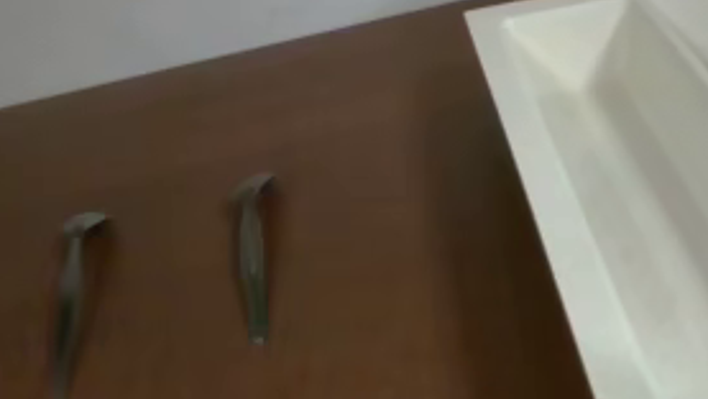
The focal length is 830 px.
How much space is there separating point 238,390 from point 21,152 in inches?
12.19

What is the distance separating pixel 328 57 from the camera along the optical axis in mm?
585

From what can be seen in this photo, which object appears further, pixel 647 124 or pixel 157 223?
pixel 157 223

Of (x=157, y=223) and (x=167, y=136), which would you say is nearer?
(x=157, y=223)

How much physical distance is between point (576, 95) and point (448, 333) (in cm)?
18.5

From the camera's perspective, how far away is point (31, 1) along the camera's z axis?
60.6 cm

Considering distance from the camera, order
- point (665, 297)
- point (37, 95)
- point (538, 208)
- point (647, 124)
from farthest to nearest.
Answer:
point (37, 95) > point (647, 124) > point (665, 297) > point (538, 208)

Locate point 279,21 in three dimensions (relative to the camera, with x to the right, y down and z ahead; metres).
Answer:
(-0.057, -0.136, 0.625)

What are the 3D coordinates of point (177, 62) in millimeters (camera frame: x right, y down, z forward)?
(-137, -107, 639)

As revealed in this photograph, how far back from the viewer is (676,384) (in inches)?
11.91

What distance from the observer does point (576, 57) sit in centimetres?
45.5

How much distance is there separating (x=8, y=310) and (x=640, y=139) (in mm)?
330

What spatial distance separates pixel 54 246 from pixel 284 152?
0.454 feet

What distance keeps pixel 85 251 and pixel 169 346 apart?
10.6 cm

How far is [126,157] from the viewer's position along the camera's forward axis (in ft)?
1.74

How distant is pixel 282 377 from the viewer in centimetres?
34.4

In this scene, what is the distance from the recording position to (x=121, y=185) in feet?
1.64

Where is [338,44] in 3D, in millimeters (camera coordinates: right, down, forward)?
(-11, -113, 598)

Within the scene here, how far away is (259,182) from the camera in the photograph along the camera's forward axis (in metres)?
0.46

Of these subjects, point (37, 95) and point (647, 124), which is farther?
point (37, 95)

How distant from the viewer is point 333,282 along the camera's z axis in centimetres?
38.4

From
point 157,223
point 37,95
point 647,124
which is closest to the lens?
point 647,124

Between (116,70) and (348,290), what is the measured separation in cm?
34.8
